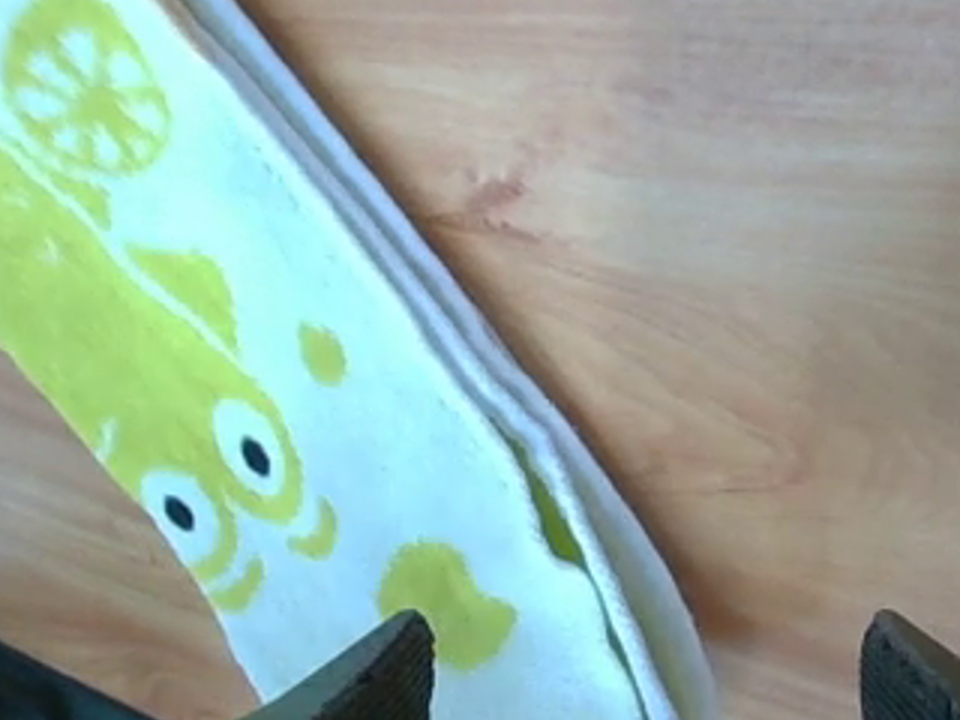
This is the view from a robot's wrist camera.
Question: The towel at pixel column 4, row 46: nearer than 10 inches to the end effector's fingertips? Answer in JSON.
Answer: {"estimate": true}

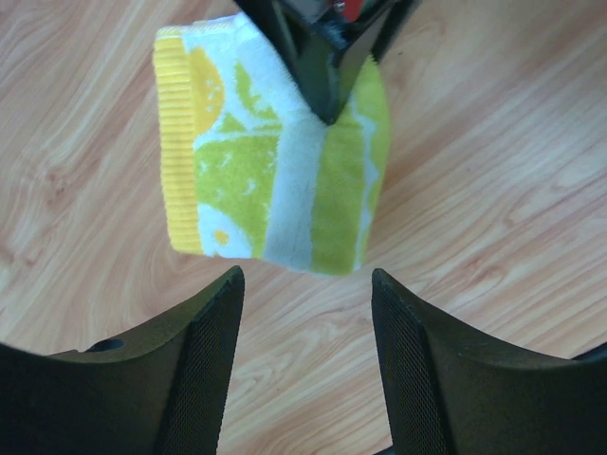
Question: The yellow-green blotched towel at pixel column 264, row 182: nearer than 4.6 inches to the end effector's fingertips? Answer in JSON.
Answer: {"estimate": true}

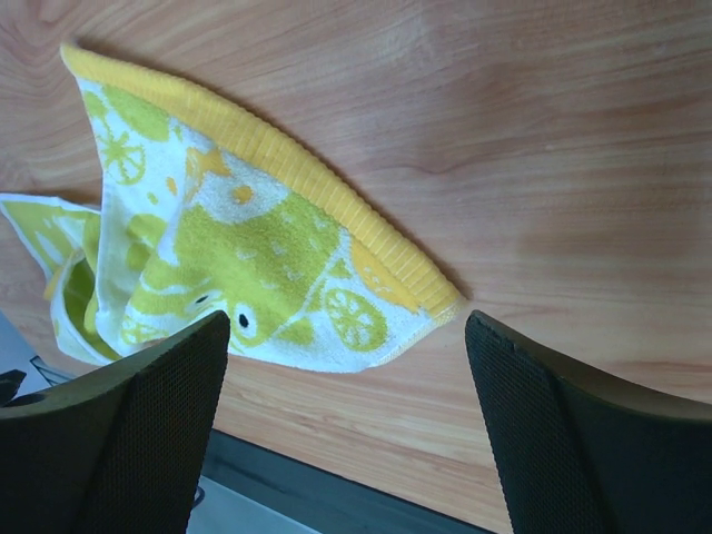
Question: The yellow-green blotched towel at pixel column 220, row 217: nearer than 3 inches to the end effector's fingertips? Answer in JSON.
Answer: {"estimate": false}

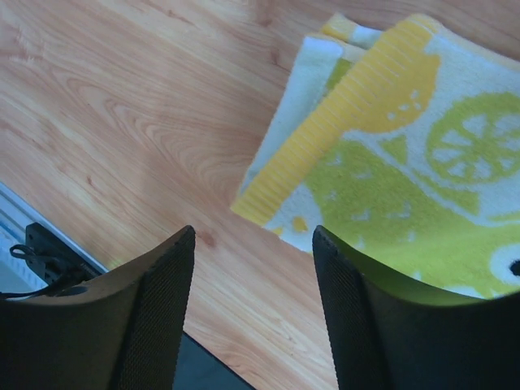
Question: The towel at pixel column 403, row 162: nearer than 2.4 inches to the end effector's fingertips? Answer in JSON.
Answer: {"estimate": false}

